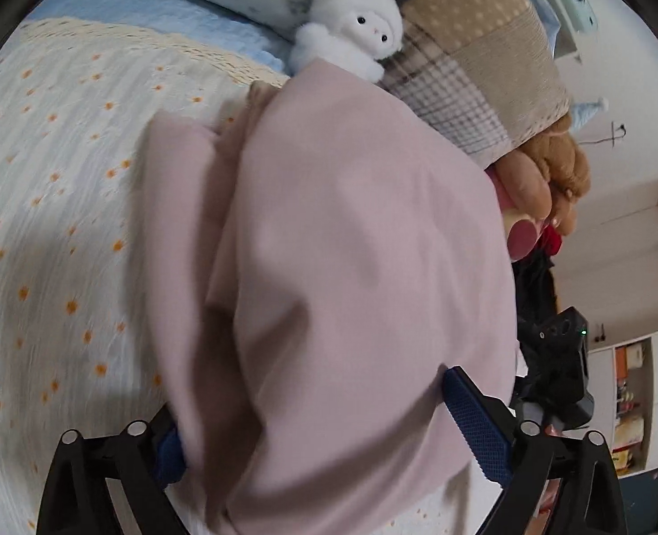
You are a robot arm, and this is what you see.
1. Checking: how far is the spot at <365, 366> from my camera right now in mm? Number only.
84
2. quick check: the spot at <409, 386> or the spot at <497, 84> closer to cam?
spot at <409, 386>
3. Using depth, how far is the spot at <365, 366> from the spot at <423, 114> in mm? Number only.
413
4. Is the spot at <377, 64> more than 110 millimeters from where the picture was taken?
yes
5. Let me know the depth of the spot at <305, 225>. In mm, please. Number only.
87
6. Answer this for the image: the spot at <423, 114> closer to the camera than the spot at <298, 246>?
no
